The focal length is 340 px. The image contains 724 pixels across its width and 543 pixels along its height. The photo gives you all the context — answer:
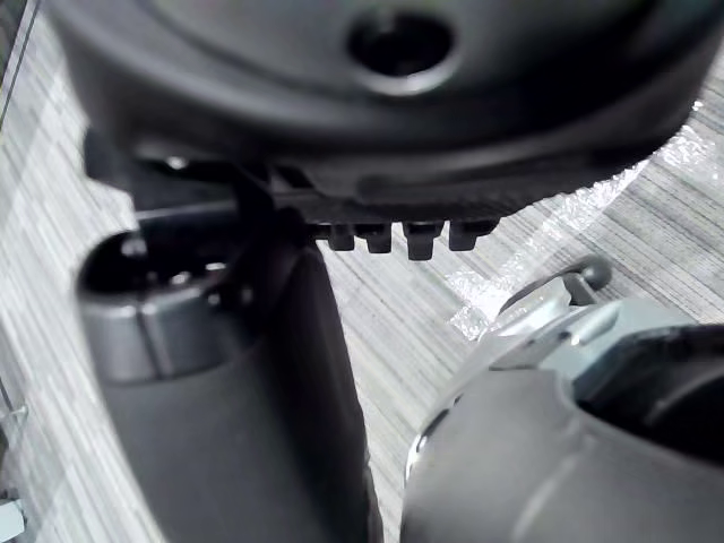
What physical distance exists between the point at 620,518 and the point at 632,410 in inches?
2.12

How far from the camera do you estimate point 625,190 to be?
518 millimetres

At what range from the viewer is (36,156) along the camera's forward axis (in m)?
1.230

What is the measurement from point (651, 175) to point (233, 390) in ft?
2.136

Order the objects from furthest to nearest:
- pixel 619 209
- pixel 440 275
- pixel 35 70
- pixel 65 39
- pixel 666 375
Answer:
pixel 35 70, pixel 440 275, pixel 619 209, pixel 666 375, pixel 65 39

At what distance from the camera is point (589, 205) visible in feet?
1.763

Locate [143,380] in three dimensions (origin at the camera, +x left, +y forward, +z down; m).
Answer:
(0.032, 0.048, 0.015)

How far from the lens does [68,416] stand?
1393mm

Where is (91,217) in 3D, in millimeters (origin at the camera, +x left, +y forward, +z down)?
(907, 1119, -194)

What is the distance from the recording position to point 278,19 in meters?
0.045

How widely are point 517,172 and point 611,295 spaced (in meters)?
0.605

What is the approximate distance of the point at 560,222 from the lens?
555 millimetres

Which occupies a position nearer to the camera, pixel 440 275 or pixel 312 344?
pixel 312 344

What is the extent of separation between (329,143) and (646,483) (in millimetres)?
107

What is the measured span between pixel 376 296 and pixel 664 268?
47.7 centimetres

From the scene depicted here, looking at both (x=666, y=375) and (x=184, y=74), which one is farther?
(x=666, y=375)

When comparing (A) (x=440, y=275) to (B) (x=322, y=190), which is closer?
(B) (x=322, y=190)

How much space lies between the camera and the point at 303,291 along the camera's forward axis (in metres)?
0.062

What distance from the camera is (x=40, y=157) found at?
3.999ft

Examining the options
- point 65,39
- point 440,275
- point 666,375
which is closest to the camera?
point 65,39

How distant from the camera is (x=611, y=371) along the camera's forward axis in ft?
0.516

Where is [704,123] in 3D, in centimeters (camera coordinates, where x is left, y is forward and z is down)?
(-47.1, 46.7, -21.5)
